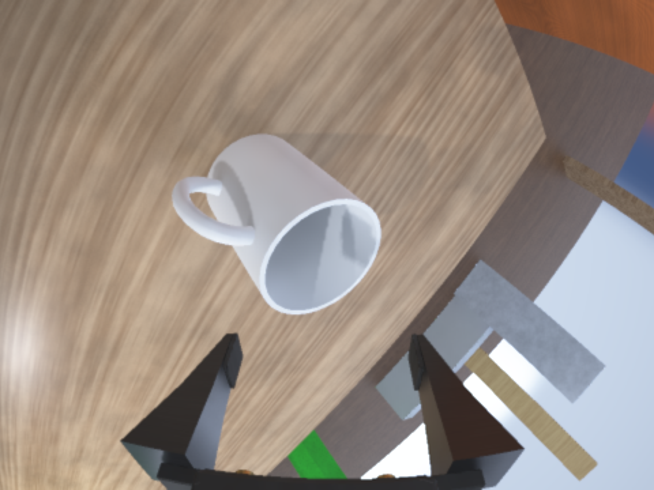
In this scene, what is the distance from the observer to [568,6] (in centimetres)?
39.9

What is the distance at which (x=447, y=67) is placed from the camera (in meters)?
0.29

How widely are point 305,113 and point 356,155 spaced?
6.7 centimetres

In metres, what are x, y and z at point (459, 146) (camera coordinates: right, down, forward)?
(0.149, -0.111, 0.371)

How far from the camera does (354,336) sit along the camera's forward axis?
484 mm

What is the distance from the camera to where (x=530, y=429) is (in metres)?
2.11

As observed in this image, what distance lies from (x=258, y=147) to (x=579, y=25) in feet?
1.98

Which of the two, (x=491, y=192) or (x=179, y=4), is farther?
(x=491, y=192)

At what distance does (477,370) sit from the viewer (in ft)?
8.30

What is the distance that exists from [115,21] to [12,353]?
27.2cm

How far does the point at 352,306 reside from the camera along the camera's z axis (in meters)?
0.43

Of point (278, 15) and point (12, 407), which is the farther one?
point (12, 407)

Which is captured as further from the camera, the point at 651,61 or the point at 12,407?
the point at 651,61

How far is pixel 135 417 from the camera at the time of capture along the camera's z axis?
0.34 m

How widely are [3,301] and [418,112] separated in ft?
1.28

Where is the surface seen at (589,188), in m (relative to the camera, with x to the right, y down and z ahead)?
(1.909, -0.414, 2.088)

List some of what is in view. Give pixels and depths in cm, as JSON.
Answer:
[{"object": "mug", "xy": [269, 208], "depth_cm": 18.0}]

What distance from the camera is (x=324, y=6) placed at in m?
0.21
